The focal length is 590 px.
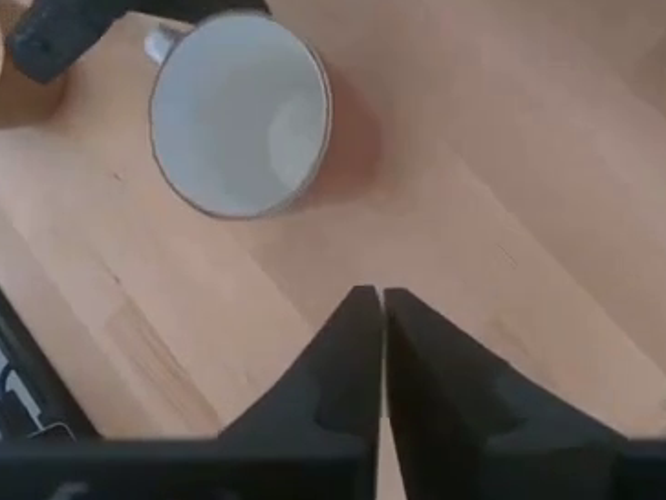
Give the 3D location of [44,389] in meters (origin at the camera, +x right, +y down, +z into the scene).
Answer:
(-0.217, 0.104, 0.450)

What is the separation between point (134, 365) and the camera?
1.408ft

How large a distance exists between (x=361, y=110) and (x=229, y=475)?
0.34m

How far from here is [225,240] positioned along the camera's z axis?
0.40 meters

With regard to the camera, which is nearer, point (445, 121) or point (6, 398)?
point (445, 121)

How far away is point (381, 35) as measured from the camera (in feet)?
1.17

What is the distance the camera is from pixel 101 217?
16.99 inches

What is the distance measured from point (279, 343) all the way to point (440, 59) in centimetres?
20.4

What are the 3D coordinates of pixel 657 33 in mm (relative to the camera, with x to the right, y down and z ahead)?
(173, -115, 307)

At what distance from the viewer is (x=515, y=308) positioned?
340mm

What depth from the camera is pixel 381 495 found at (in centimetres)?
37.3

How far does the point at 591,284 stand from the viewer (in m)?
0.33

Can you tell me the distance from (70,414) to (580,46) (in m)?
0.42

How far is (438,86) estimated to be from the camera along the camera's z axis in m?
0.35

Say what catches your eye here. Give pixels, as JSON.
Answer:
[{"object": "handle", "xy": [161, 41]}]

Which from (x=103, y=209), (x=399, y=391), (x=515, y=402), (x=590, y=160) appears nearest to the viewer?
(x=515, y=402)

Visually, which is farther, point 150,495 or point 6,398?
point 6,398
